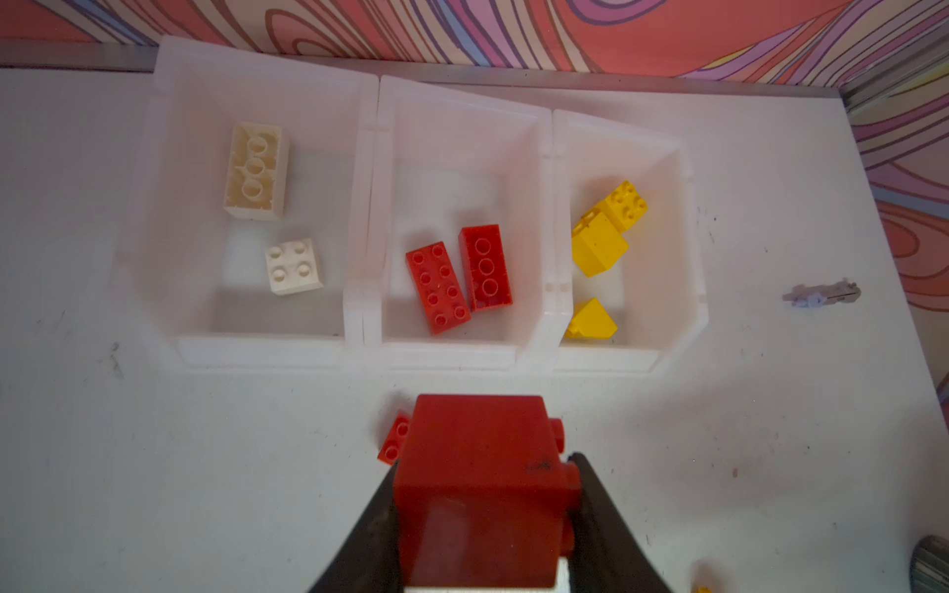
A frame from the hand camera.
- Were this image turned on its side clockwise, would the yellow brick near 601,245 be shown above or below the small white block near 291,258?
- below
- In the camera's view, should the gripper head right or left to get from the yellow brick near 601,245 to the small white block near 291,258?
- left
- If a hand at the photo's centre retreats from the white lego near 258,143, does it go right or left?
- right
